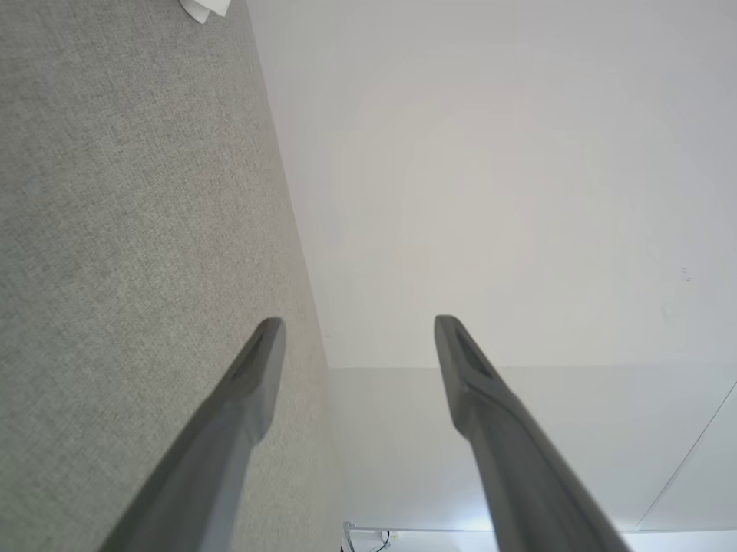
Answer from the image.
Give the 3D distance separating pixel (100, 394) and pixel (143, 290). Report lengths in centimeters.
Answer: approx. 5 cm
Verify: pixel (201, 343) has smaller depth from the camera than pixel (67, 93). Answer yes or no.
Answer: no
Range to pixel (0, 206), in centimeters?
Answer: approx. 11 cm
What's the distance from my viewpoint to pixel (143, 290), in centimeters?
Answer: approx. 16 cm
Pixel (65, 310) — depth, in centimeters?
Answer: approx. 13 cm
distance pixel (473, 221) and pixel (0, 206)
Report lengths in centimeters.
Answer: approx. 45 cm
